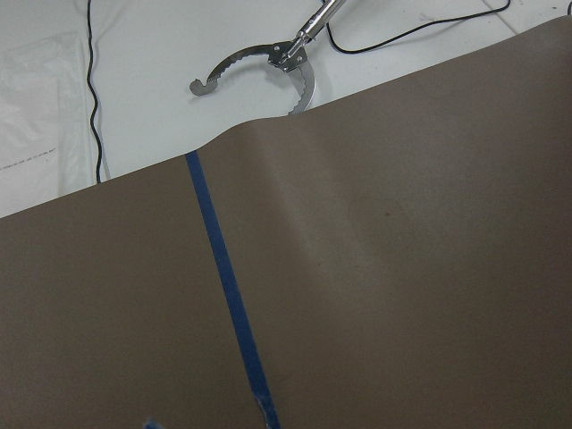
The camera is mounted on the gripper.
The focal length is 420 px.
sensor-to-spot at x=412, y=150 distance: 12.6 inches
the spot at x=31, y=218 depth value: 13.1 inches
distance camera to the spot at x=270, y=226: 11.9 inches
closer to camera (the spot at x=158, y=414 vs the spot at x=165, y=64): the spot at x=158, y=414
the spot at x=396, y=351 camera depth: 9.9 inches
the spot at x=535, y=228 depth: 10.9 inches
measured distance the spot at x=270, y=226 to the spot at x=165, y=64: 14.4 inches
